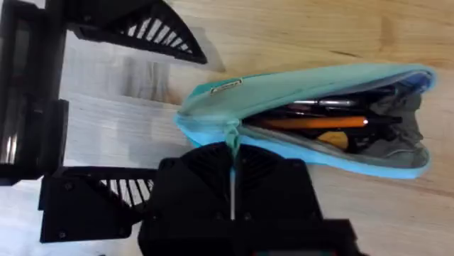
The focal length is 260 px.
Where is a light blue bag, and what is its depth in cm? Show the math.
Pixel: (224, 102)
Edges: (182, 105), (416, 122)
Span in the image = √((416 − 182)² + (122 − 105)²) = 235 px
Physical span ≈ 22.0 cm
Depth = focal length × physical span ÷ span in the image = 260 × 22.0 ÷ 235 = 24.3 cm
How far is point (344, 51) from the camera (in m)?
0.290
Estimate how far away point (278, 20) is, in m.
0.295
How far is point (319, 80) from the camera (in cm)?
20.8
